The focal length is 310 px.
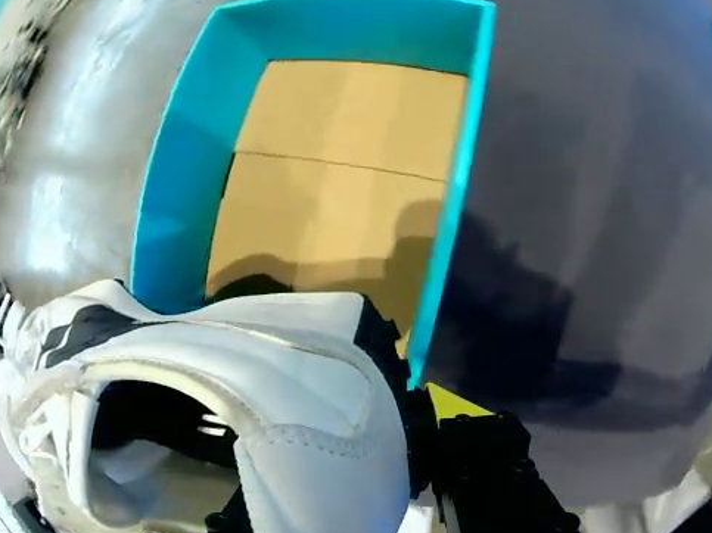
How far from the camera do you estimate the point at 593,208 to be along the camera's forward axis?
29.1 cm

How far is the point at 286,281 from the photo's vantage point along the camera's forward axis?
37.1cm

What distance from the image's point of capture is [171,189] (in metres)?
0.295

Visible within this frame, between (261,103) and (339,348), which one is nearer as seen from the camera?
(339,348)

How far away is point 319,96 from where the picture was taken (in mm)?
353

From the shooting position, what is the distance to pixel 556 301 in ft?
1.013

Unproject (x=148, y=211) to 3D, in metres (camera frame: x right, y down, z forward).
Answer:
(-0.219, -0.056, 0.270)

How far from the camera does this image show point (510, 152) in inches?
12.30

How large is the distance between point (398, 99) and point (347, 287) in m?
0.233

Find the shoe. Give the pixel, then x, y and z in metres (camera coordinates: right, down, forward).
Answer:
(280,408), at (-0.017, 0.031, 0.063)

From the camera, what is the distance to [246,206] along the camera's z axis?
37.8 cm

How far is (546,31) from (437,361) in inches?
19.00

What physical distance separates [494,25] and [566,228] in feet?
0.980

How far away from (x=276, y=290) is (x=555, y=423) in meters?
0.404

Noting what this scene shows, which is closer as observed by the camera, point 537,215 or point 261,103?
point 537,215

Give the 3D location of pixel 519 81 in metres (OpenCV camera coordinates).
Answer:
(0.198, -0.236, 0.302)

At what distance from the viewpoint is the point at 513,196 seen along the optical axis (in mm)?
315
